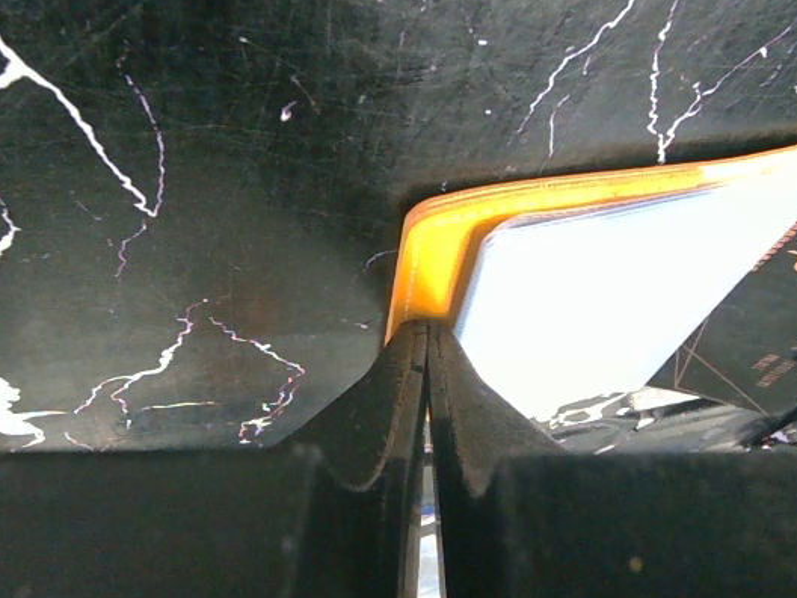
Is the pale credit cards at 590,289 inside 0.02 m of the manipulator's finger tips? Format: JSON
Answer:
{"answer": false}
